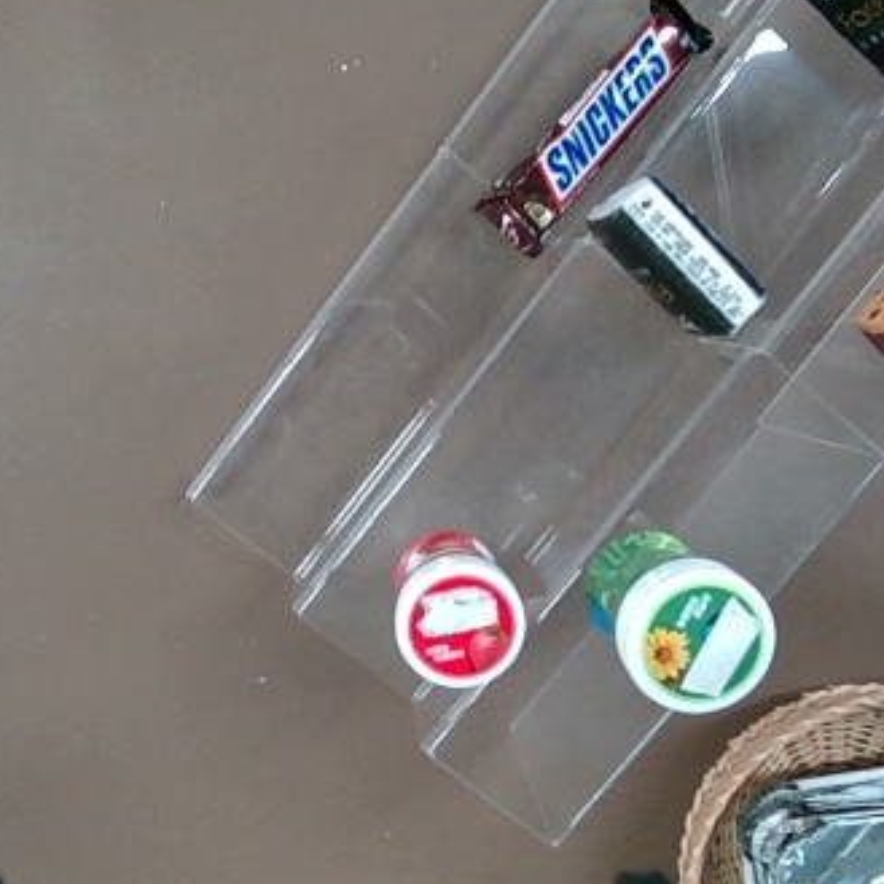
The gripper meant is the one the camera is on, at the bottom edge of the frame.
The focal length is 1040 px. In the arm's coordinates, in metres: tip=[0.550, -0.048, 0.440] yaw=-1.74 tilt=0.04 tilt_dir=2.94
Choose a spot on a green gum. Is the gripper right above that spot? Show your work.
Green gum: pixel (683, 624)
Going straight down, the gripper lands at: (368, 491)
Error right in the image ≈ 0.117 m
Error up in the image ≈ -0.020 m
Image right, in the arm's axes = (cos(yaw), sin(yaw)) = (cos(-1.74), sin(-1.74)) = (-0.168, -0.986)
Image up, in the arm's axes = (-sin(yaw), cos(yaw)) = (0.986, -0.168)
Move = error right × image right + error up × image up = 0.117 × (-0.168, -0.986) + (-0.020) × (0.986, -0.168) = (-0.039, -0.112) m
New position = tip + move = (0.550, -0.048) + (-0.039, -0.112) = (0.511, -0.160) m
Distance to move = √((-0.039)² + (-0.112)²) = 0.119 m
Lined up (within 0.02 m)? 0.119 ≥ 0.02, so no
